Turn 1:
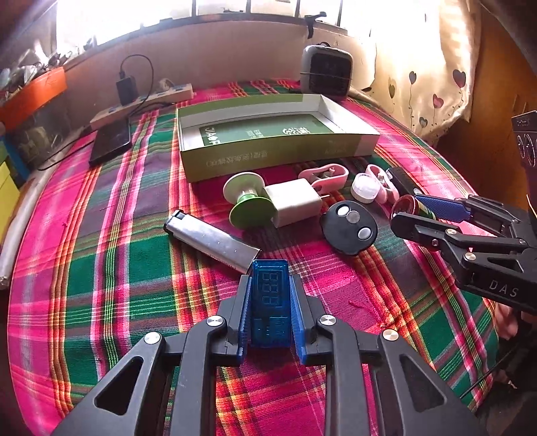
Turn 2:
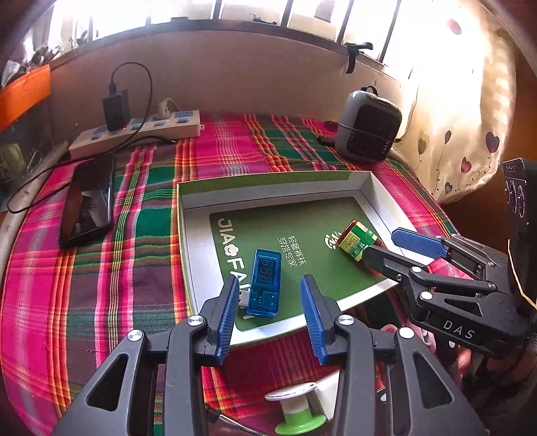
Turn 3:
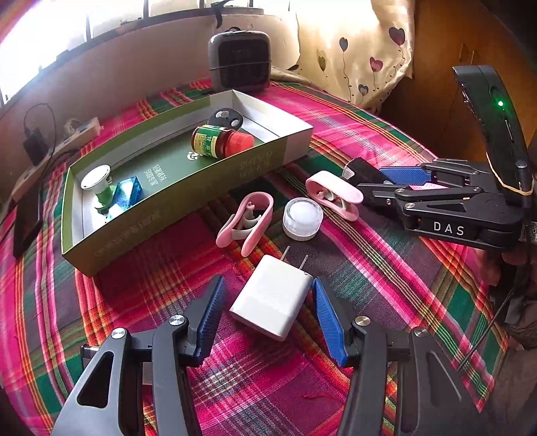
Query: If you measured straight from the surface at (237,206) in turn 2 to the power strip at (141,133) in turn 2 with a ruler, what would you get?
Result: 224 millimetres
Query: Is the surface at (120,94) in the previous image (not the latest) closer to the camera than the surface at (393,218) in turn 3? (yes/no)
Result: no
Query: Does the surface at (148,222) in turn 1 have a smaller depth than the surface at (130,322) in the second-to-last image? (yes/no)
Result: no
